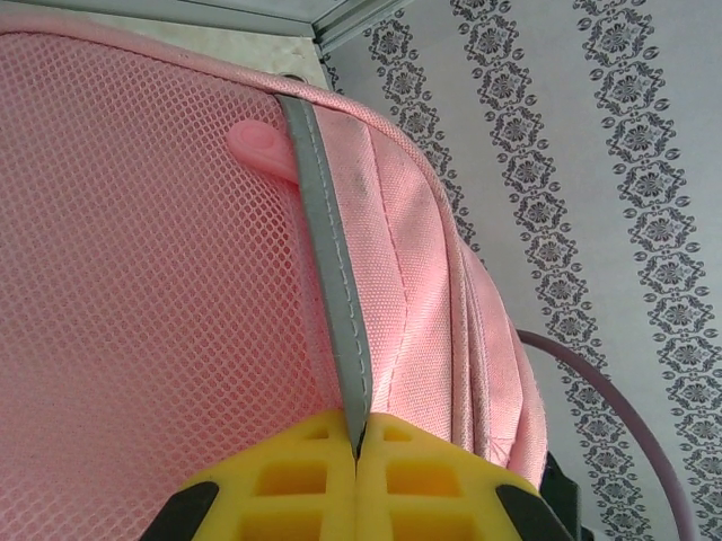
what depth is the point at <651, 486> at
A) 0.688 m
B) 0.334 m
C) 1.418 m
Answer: A
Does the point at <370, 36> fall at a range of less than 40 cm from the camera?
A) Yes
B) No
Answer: B
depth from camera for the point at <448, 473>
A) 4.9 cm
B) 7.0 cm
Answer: B
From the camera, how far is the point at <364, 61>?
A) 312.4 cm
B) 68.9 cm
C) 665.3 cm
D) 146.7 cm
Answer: B
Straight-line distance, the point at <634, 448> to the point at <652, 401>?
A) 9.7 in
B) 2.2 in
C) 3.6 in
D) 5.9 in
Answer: C
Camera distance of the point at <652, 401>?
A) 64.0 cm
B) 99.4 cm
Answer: A
